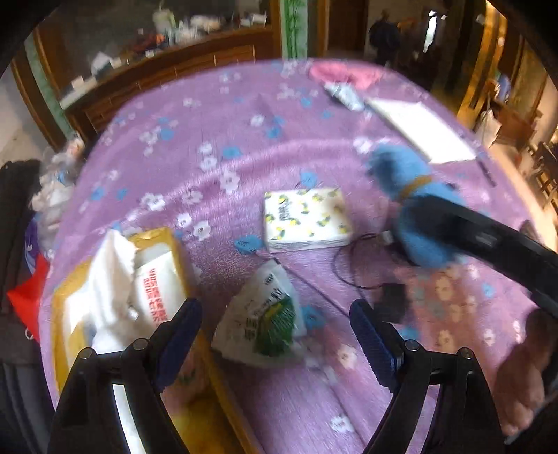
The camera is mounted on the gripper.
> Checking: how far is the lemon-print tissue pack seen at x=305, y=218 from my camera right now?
I'd estimate 17.8 centimetres.
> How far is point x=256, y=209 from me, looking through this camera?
I'd say 21.2 centimetres.
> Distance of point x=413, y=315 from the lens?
I'd estimate 15.3 centimetres.
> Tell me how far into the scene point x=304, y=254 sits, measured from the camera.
Around 18.8 centimetres.
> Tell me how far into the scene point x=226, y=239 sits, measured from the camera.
Roughly 19.7 centimetres from the viewpoint.
